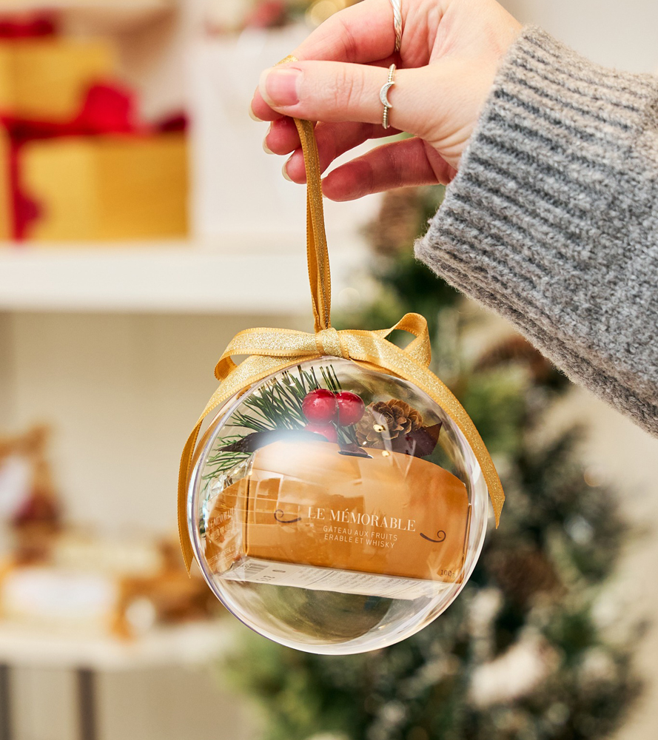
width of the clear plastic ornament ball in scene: 9.8 cm.
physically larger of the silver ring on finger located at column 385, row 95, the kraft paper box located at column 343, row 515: The kraft paper box.
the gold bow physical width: 8.8 cm.
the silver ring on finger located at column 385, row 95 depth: 42.8 cm.
